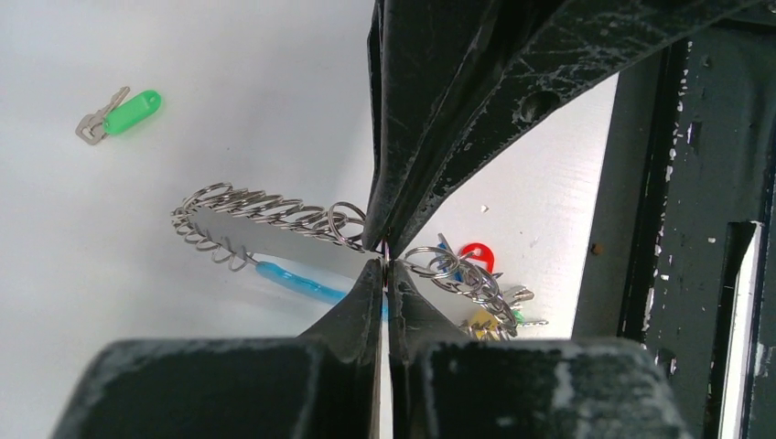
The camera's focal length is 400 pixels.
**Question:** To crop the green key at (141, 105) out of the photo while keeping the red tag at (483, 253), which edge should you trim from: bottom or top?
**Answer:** Top.

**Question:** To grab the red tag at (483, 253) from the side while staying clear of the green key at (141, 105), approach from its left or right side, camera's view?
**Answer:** Right.

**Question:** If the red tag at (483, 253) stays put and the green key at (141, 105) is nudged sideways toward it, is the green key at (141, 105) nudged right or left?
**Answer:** Right.

